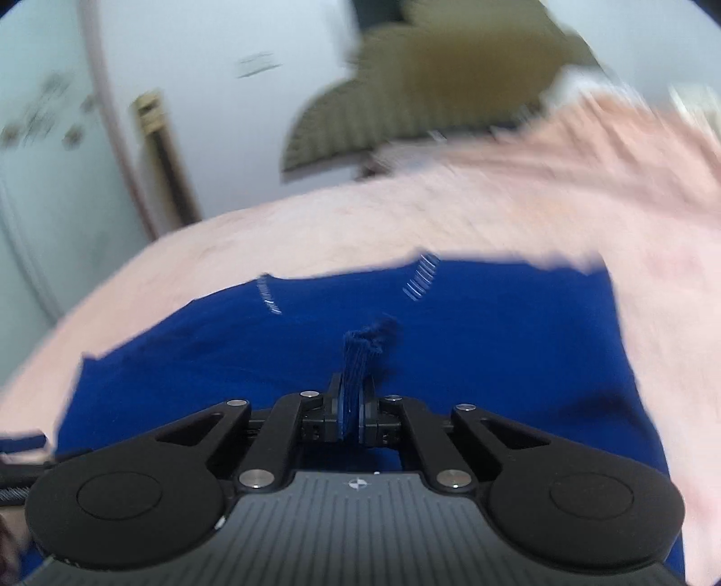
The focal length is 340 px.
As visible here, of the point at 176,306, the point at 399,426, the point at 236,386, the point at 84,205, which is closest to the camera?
the point at 399,426

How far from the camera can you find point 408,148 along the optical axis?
1126 mm

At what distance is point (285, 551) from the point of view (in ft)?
0.13

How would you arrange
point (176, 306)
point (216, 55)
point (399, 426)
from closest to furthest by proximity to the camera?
point (399, 426)
point (176, 306)
point (216, 55)

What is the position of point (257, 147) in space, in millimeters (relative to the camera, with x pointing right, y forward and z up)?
(-441, 1326, 688)

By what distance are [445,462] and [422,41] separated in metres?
1.58

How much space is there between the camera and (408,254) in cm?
35.2

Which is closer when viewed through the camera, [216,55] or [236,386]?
[236,386]

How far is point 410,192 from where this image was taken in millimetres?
538

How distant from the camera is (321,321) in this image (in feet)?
0.92

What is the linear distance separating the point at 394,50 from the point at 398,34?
82mm

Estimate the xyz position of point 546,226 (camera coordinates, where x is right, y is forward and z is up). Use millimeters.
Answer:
(211, 323, 85)

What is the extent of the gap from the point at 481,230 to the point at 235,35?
146.0cm

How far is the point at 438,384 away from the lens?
19.5cm

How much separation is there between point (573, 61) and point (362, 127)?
1.24 meters

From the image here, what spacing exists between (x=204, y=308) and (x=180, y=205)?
1067 mm

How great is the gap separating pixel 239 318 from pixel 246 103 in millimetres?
1321

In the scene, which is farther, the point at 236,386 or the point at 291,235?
the point at 291,235

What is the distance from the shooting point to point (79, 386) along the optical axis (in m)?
0.27

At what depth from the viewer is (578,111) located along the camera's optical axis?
0.54 meters

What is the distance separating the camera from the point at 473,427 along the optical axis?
0.08m

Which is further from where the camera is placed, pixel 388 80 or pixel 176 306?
pixel 388 80

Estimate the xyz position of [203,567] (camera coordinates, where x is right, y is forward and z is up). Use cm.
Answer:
(-2.2, 3.2, -3.7)
